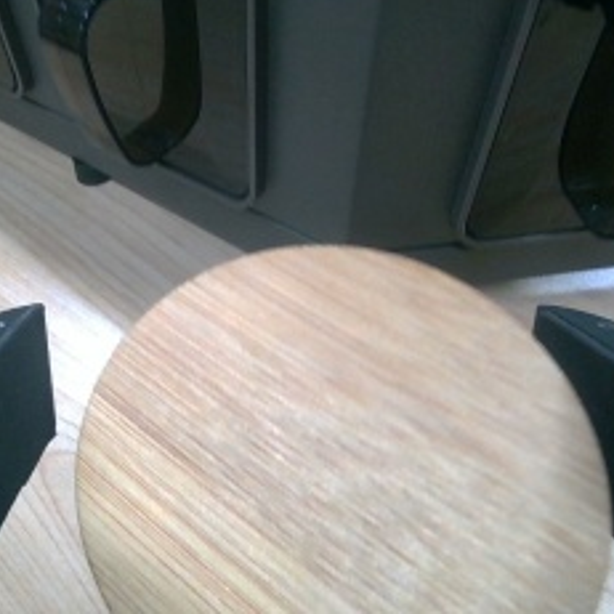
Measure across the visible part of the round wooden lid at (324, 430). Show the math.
Actual size ~ 5.9 cm
Endpoints: (83, 430), (588, 430)
Size in pixels = 588 - 83 = 505 px
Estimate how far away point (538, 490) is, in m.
0.06
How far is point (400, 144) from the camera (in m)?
0.14
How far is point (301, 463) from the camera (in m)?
0.08
